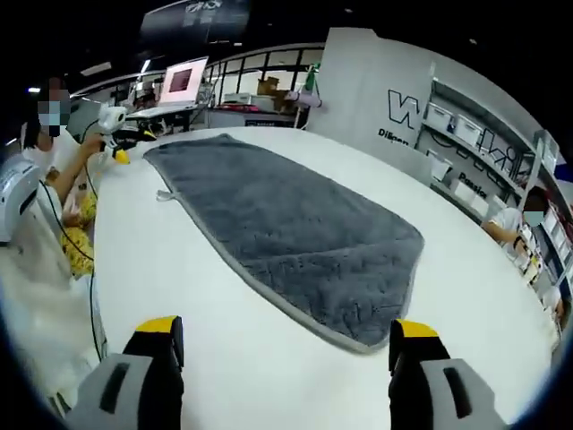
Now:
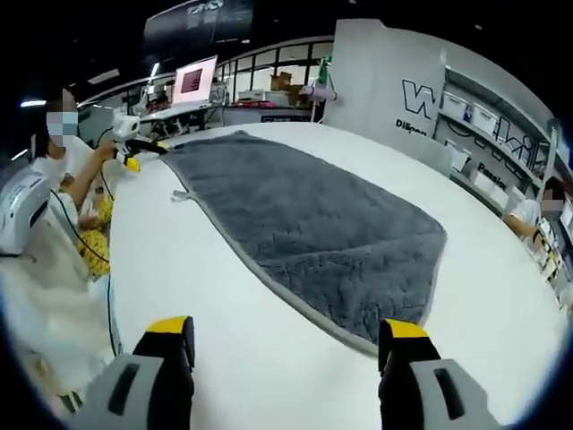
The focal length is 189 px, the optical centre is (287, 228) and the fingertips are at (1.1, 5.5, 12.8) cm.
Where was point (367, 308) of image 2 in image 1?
[347, 306]
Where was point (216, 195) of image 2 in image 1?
[199, 197]
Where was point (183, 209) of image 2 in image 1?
[168, 208]
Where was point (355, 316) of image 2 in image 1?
[335, 314]
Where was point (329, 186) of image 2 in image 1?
[310, 192]
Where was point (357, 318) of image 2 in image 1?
[337, 316]
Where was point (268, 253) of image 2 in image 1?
[249, 253]
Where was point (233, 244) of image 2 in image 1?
[216, 244]
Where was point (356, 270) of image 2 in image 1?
[335, 271]
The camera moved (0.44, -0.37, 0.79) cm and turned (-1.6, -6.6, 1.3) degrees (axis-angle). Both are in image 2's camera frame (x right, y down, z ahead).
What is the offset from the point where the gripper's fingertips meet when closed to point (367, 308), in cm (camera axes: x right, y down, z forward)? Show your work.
Same point in image 1: (347, 306)
Lens distortion: too large to triangulate
Depth by eye ≈ 15.6 cm
Right of the camera ≈ 7.6 cm
Down from the camera ≈ 7.6 cm
Offset = (right, down, depth) - fingertips = (7.6, 7.6, 15.6) - (1.1, 5.5, 12.8) = (6.5, 2.1, 2.8) cm
Between the fingers? no
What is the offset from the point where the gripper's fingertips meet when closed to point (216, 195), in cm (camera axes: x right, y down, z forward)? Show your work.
Same point in image 1: (199, 197)
Lens distortion: small
Without the rotation = (199, 197) rotated by (1.6, 6.6, -1.3) degrees = (223, 195)
Shift in x = 223 - 216 = 7 px, too small to triangulate
Depth by eye ≈ 28.9 cm
Right of the camera ≈ -11.6 cm
Down from the camera ≈ -5.4 cm
Offset = (right, down, depth) - fingertips = (-11.6, -5.4, 28.9) - (1.1, 5.5, 12.8) = (-12.7, -10.9, 16.1) cm
Between the fingers? no
